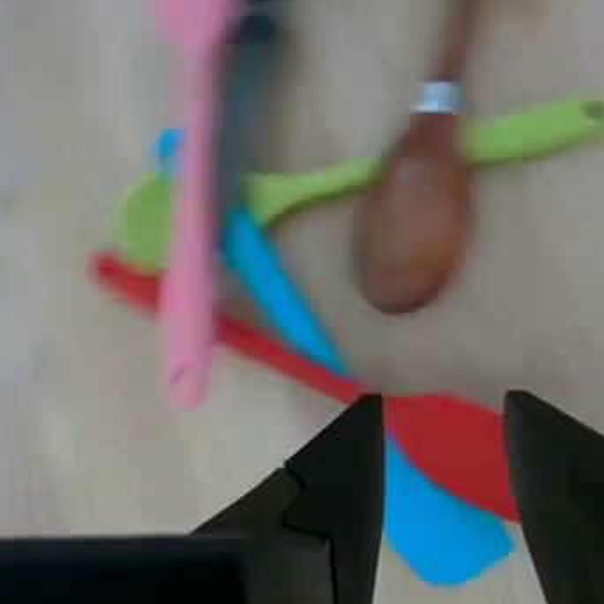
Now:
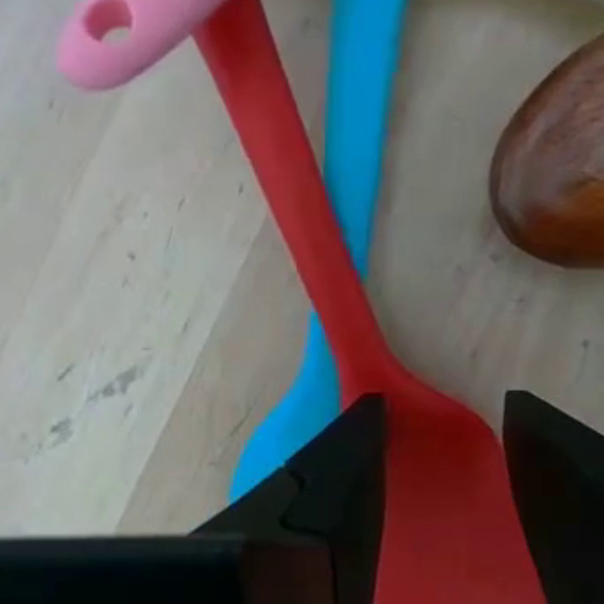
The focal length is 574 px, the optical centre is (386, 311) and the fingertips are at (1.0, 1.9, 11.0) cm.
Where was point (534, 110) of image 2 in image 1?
[357, 255]
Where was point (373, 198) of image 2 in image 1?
[322, 335]
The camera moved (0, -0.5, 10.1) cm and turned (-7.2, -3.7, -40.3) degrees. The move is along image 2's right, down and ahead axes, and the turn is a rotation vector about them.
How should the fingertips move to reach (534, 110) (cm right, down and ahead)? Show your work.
Match in image 1: (357, 255)
Lens distortion: small
Corrected for the turn = (357, 255) rotated by (7.2, 3.7, 40.3) degrees = (460, 194)
Shift in y = 194 − 110 = 84 px
Pixels from centre = 194 − 311 = -117 px
Depth = (focal length × move down − pixels from centre × move ahead) ÷ shift = (574 × (-0.5) − (-117) × 10.1) ÷ 84 = (-287 − (-1181.7)) ÷ 84 = 894.7 ÷ 84 = 10.7 cm
Right of the camera = (x − centre x) × depth ÷ focal length = (534 − 386) × 10.7 ÷ 574 = 2.8 cm
Down from the camera = (y − centre y) × depth ÷ focal length = (110 − 311) × 10.7 ÷ 574 = -3.7 cm
Offset = (right, down, depth) − fingertips = (2.8, -3.7, 10.7) − (1.0, 1.9, 11.0) = (1.8, -5.6, -0.3) cm
Between the fingers? no
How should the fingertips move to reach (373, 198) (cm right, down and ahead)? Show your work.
Match in image 1: (322, 335)
Lens distortion: small, but the parallax is too slight for a reliable depth
Depth ≈ 11.9 cm
Right of the camera = (x − centre x) × depth ÷ focal length = (373 − 386) × 11.9 ÷ 574 = -0.3 cm
Down from the camera = (y − centre y) × depth ÷ focal length = (198 − 311) × 11.9 ÷ 574 = -2.3 cm
Offset = (right, down, depth) − fingertips = (-0.3, -2.3, 11.9) − (1.0, 1.9, 11.0) = (-1.3, -4.2, 0.9) cm
Between the fingers? no
